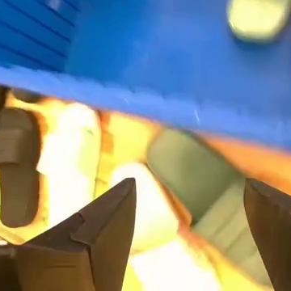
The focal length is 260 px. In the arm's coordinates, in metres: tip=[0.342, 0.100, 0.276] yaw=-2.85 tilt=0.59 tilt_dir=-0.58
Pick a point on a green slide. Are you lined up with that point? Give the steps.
Green slide: pixel (205, 203)
Where the gripper would land: (259, 172)
Gap right in the image ≈ -0.069 m
Gap up in the image ≈ -0.042 m
Image right, in the arm's axes = (cos(yaw), sin(yaw)) = (cos(-2.85), sin(-2.85)) = (-0.958, -0.287)
Image up, in the arm's axes = (-sin(yaw), cos(yaw)) = (0.287, -0.958)
Move = gap right * image right + gap up * image up = -0.069 * (-0.958, -0.287) + (-0.042) * (0.287, -0.958) = (0.054, 0.060) m
Goal = tip + move = (0.342, 0.100) + (0.054, 0.060) = (0.396, 0.160) m
Distance to move = sqrt(0.054^2 + 0.060^2) = 0.081 m
Lined up (within 0.02 m)? 0.081 >= 0.02, so no
